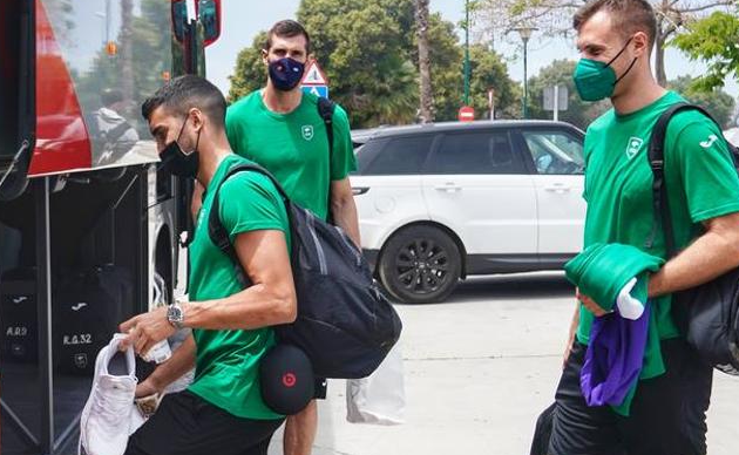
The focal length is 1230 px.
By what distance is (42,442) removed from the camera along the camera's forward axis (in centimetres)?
525

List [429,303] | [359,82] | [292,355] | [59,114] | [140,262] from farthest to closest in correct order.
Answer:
1. [359,82]
2. [429,303]
3. [140,262]
4. [59,114]
5. [292,355]

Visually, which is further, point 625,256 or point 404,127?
point 404,127

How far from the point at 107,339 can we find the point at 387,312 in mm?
3518

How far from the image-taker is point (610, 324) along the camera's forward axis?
3311mm

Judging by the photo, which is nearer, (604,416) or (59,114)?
(604,416)

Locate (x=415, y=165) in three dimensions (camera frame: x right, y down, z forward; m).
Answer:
(0.44, -0.58, 11.74)

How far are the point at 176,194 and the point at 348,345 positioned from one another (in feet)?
21.7

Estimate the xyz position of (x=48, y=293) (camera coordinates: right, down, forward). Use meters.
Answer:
(-1.29, 0.27, 4.90)

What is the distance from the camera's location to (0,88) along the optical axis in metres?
4.71

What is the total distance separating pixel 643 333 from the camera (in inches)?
128

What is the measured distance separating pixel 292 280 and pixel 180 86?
2.07ft

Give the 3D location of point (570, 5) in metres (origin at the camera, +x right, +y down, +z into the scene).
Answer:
(5.39, -5.95, 33.51)

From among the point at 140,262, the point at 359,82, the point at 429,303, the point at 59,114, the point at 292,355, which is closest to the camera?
the point at 292,355

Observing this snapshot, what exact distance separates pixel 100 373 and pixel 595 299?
131 centimetres

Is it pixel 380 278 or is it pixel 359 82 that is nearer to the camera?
pixel 380 278

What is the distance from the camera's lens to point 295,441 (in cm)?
472

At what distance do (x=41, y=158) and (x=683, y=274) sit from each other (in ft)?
7.35

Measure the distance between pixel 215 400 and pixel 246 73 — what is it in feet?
181

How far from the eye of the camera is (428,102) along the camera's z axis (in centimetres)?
2967

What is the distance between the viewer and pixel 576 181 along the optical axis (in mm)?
11787

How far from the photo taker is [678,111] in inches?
131

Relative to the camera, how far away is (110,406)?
3121mm
